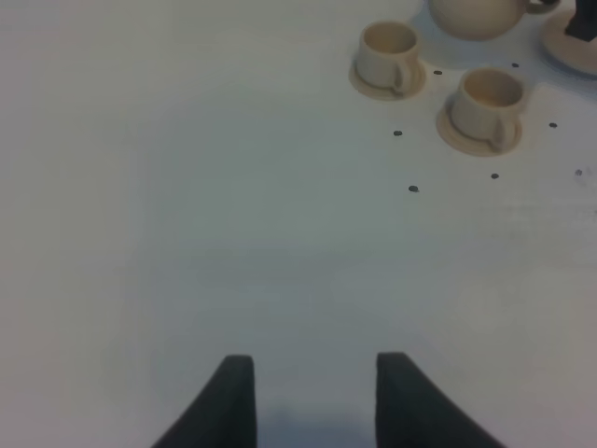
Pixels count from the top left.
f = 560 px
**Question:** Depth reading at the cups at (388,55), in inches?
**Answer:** Roughly 17.9 in

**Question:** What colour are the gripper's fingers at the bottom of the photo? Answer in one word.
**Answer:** Black

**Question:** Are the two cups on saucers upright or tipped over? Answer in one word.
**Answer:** Upright

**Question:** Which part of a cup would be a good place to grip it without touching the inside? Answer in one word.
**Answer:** Handle

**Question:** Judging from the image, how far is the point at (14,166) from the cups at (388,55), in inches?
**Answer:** Roughly 11.8 in

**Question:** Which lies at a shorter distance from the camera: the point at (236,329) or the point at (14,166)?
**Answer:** The point at (236,329)

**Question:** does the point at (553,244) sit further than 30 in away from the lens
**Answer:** No

